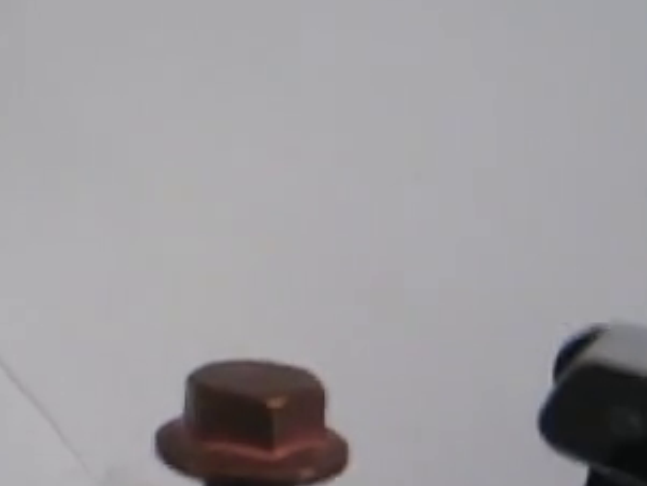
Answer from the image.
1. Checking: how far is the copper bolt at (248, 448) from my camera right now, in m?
0.113 metres
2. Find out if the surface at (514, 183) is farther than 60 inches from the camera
no
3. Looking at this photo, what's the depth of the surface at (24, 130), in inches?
27.4 inches
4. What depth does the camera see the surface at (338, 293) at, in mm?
672 millimetres
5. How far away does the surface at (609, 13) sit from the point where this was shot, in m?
0.623 metres
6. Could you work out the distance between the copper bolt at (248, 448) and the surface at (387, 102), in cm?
55.0 centimetres
